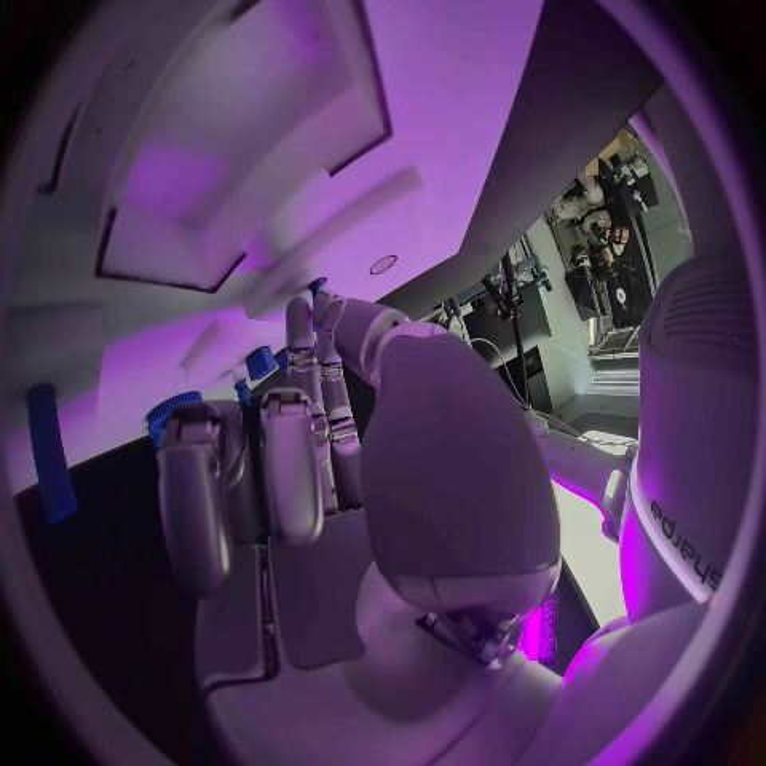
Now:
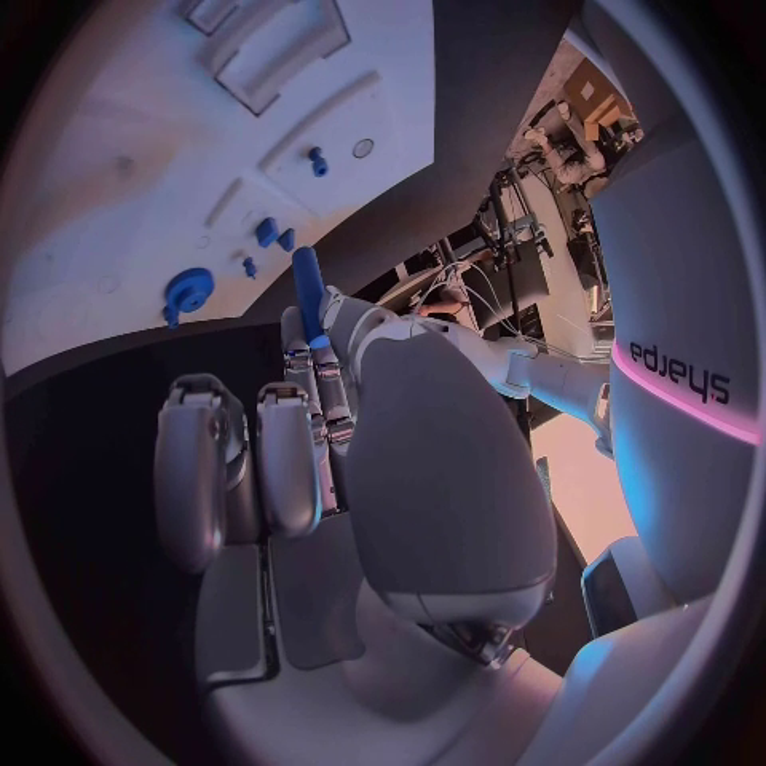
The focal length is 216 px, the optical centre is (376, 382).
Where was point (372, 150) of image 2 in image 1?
[394, 264]
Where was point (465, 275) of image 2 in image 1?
[467, 318]
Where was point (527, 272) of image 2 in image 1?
[528, 313]
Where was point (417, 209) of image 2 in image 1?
[430, 287]
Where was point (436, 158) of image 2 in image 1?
[461, 248]
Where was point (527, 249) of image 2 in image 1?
[529, 290]
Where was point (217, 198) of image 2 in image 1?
[193, 347]
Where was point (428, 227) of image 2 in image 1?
[438, 295]
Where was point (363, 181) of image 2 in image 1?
[378, 287]
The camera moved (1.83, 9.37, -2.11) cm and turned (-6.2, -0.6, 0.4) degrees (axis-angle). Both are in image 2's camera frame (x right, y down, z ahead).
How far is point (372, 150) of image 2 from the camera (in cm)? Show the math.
In image 1: (394, 264)
Lens distortion: too large to triangulate
Depth by eye ≈ 16.6 cm
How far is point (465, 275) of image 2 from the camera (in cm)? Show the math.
In image 1: (467, 318)
Lens distortion: too large to triangulate
Depth by eye ≈ 142.5 cm
